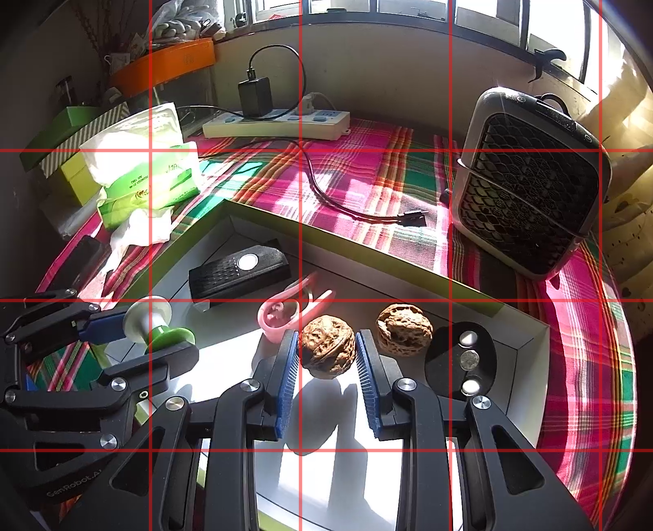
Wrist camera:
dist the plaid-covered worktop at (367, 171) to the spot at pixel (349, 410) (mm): 234
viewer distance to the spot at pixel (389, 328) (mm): 120
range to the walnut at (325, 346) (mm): 105
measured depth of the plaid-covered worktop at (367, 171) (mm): 258
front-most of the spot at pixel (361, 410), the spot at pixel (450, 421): spot at pixel (450, 421)
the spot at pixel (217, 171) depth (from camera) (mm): 276
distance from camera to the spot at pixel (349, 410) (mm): 116
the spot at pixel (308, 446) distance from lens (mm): 105
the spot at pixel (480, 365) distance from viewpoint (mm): 104
